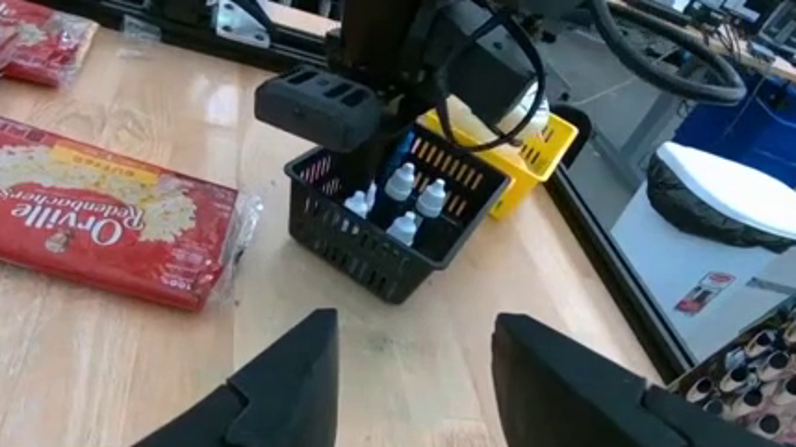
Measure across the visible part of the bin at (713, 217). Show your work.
True span: about 40.7 cm
Edge pixels: (639, 188), (751, 279)
Span in pixels = sqrt((751 - 639)^2 + (279 - 188)^2) = 144 px
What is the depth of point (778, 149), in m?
2.678
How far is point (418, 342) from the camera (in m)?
0.360
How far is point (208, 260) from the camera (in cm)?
32.8
